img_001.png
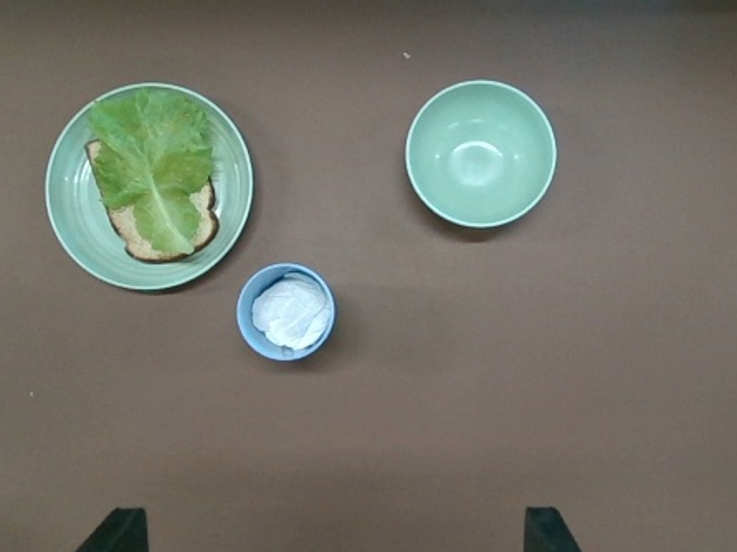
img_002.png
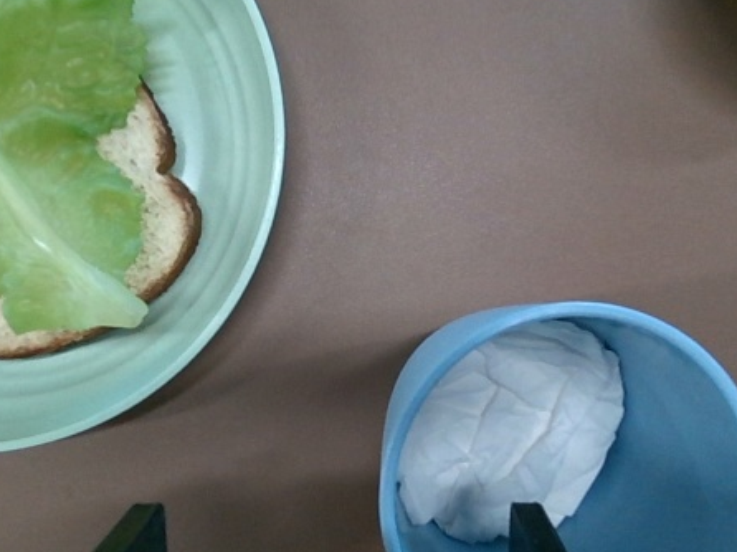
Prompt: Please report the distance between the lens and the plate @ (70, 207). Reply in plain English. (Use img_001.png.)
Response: The picture puts the plate @ (70, 207) at a depth of 0.619 meters.

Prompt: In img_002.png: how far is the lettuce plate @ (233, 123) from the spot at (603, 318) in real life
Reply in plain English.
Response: Going straight from the spot at (603, 318) to the lettuce plate @ (233, 123) covers 0.139 meters.

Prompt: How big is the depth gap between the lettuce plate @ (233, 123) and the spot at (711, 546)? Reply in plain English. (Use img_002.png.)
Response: From the camera, the lettuce plate @ (233, 123) is more distant than the spot at (711, 546) by 0.077 meters.

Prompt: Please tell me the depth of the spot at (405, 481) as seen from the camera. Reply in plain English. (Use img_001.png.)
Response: The spot at (405, 481) has a depth from the camera of 0.609 meters.

